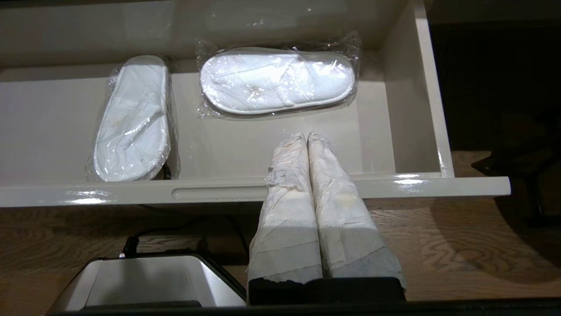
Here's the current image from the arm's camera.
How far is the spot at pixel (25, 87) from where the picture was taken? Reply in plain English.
Measured from the camera, the spot at pixel (25, 87) is 562 mm away.

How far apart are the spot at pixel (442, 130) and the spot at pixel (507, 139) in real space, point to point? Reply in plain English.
The 3D distance between the spot at pixel (442, 130) and the spot at pixel (507, 139) comes to 750 mm.

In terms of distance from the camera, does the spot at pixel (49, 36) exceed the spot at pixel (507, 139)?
no

